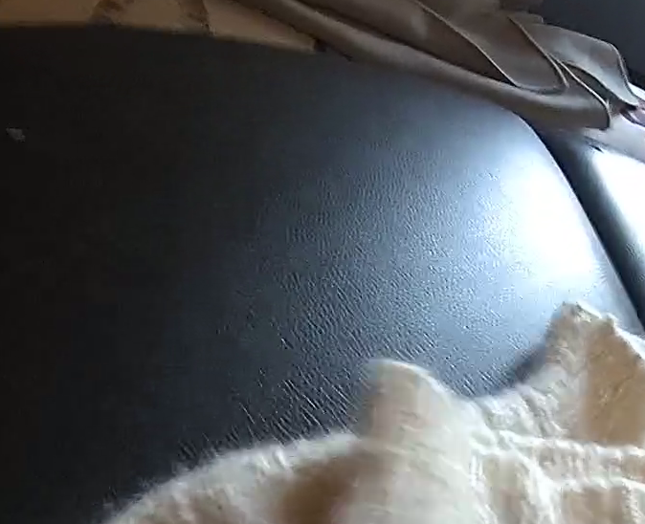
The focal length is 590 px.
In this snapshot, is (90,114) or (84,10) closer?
(90,114)

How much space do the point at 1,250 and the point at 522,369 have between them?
0.194 m

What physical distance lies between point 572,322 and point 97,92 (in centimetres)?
22.9

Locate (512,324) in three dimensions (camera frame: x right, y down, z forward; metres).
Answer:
(0.076, 0.024, 0.228)

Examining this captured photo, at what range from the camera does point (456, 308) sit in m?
0.223

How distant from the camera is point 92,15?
0.477 m

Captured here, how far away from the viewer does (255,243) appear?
21.5 centimetres

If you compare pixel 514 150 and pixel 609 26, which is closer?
pixel 514 150

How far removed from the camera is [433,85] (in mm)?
359

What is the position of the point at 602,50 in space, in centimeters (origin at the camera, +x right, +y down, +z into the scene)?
(37.0, -32.8, 74.3)

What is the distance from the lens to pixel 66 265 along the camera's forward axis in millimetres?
184

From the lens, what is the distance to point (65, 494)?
134 mm

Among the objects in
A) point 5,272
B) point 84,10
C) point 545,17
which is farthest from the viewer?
point 545,17

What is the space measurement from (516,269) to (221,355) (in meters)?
0.141

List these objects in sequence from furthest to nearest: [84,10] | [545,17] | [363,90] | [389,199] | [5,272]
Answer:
1. [545,17]
2. [84,10]
3. [363,90]
4. [389,199]
5. [5,272]

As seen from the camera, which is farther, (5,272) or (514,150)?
(514,150)

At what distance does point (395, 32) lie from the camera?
58.9cm

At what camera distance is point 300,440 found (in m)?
0.164

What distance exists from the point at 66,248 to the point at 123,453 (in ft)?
0.255

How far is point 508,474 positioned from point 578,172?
0.265m

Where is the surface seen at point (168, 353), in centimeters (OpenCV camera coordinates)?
(-4.6, 2.5, 17.3)

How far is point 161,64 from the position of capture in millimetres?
283
